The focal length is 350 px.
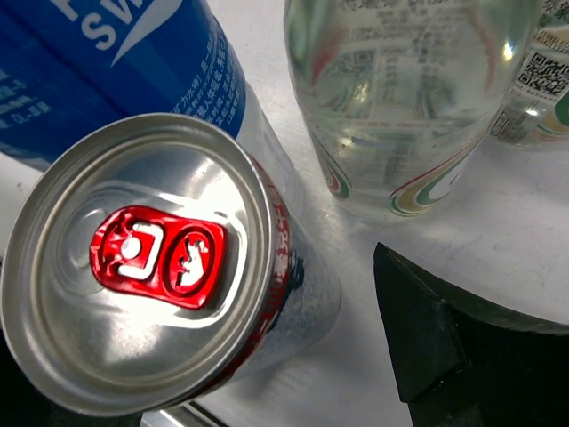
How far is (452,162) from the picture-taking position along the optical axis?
0.346 feet

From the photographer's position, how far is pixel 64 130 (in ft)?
0.223

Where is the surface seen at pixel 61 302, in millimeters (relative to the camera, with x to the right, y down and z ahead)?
(-41, 16, 62)

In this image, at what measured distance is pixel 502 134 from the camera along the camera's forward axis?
17.5cm

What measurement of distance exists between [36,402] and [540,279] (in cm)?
18.8

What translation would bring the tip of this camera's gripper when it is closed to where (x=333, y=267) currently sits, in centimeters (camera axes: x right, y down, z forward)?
(2.7, 1.0, 3.2)

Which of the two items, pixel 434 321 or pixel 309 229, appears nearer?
pixel 434 321

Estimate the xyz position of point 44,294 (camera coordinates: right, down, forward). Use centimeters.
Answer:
(-4.5, 1.5, 6.3)

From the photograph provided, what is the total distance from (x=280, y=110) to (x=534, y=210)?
148mm

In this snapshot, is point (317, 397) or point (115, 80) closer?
point (115, 80)

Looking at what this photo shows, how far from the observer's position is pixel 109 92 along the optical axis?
0.216ft

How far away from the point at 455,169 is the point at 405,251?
69 millimetres

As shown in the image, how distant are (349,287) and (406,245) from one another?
3.6cm

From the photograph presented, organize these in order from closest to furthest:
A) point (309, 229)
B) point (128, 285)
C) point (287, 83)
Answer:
point (128, 285)
point (309, 229)
point (287, 83)

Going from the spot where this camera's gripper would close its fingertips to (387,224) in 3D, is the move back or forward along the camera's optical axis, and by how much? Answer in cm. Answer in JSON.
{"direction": "forward", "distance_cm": 3.1}

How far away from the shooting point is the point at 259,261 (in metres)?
0.056

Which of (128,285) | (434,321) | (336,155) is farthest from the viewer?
(336,155)

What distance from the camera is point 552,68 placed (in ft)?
0.411

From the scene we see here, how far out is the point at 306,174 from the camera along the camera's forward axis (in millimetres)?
200

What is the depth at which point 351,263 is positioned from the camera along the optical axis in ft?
0.591

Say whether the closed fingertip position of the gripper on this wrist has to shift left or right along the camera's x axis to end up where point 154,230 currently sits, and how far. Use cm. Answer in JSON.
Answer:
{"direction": "left", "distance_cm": 1.8}

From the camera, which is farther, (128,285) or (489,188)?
(489,188)

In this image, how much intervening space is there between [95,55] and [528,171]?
0.190 m

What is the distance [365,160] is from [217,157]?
53mm

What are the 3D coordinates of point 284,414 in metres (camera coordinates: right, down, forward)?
(-0.004, 0.098, 0.167)

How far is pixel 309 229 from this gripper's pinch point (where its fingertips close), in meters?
0.045

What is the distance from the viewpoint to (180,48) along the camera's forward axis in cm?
7.2
